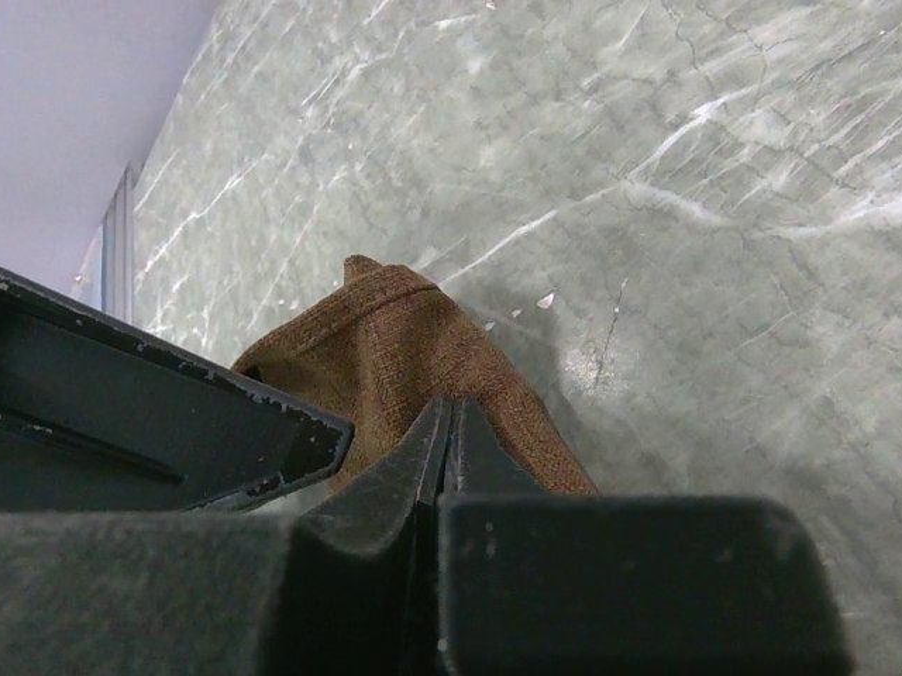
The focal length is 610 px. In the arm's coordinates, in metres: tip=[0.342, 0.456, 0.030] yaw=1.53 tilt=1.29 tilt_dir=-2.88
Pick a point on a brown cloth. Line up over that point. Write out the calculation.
Brown cloth: at (381, 351)
Spot straight below the gripper: (512, 420)
Error right in the picture ≈ -0.013 m
Error up in the picture ≈ 0.014 m
Picture right, in the arm's axes = (cos(yaw), sin(yaw)) = (cos(1.53), sin(1.53)) = (0.041, 0.999)
Picture up, in the arm's axes = (-sin(yaw), cos(yaw)) = (-0.999, 0.041)
Move = error right * picture right + error up * picture up = -0.013 * (0.041, 0.999) + 0.014 * (-0.999, 0.041) = (-0.015, -0.012) m
Goal = tip + move = (0.342, 0.456) + (-0.015, -0.012) = (0.327, 0.444) m
Distance to move = sqrt((-0.015)^2 + (-0.012)^2) = 0.019 m
Lined up before the move (within 0.02 m)? 0.019 < 0.02, so yes
